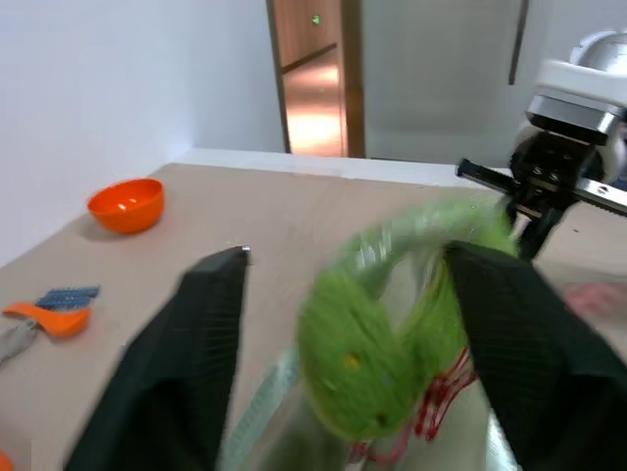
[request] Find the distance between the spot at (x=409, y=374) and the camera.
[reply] 131 millimetres
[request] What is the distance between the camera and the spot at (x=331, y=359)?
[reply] 129 millimetres
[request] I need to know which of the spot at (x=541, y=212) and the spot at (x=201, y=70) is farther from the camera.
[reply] the spot at (x=201, y=70)
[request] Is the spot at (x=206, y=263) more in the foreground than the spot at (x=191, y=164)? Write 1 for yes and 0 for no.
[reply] 1
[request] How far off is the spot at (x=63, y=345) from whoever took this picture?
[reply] 376 millimetres
